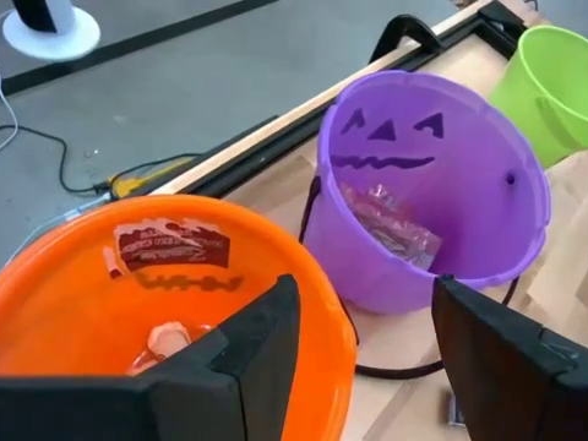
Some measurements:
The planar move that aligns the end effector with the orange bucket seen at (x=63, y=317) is 15.3 cm left and 6.3 cm down.
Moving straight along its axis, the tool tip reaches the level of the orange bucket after 8.2 cm.
